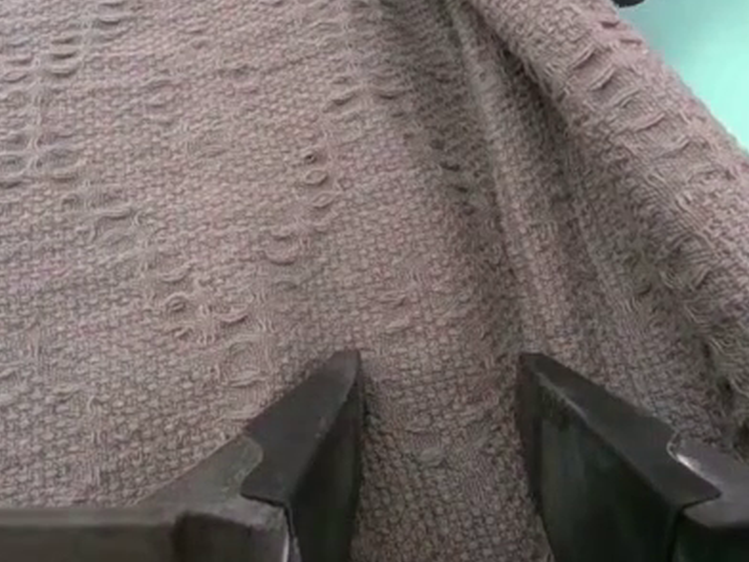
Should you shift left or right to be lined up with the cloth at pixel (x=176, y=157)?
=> left
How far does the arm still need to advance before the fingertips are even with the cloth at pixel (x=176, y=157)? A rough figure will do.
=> 3 cm
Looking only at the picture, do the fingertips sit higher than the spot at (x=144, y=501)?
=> yes
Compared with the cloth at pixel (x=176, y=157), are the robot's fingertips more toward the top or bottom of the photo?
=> bottom
